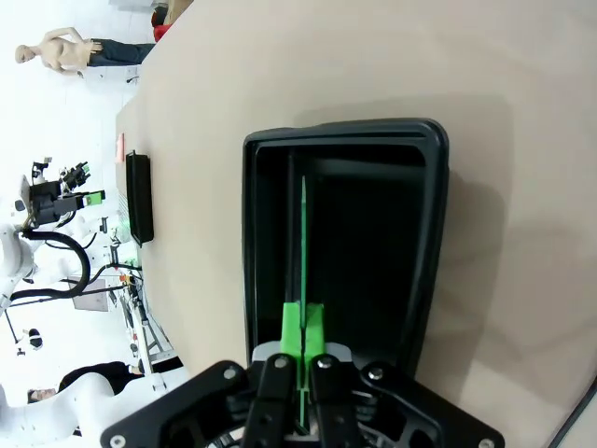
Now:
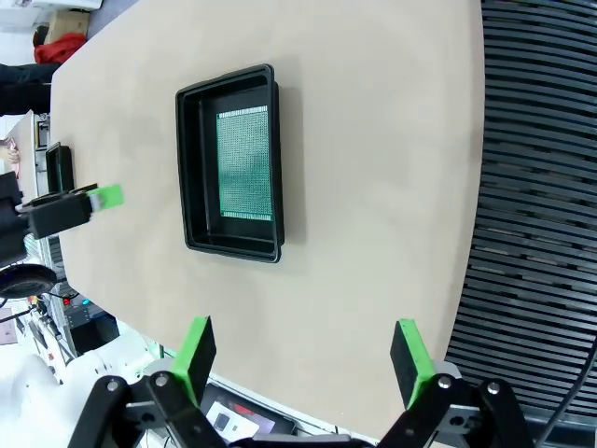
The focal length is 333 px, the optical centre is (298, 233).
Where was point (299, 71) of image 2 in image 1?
[505, 150]
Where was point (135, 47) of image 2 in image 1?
[211, 42]
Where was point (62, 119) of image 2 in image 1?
[145, 121]
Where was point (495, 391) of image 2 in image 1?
on the gripper
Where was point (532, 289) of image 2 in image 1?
out of view
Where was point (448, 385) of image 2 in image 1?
on the gripper
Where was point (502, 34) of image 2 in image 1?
out of view
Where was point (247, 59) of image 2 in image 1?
[382, 89]
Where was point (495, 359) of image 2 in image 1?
out of view
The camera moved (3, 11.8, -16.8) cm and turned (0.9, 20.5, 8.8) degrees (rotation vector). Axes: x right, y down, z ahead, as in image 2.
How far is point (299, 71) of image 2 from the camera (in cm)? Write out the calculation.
In image 1: (505, 150)
Lens distortion: too large to triangulate
Depth ≈ 29.6 cm
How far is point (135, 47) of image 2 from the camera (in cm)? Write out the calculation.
In image 1: (211, 42)
Lens distortion: too large to triangulate
Depth ≈ 42.4 cm
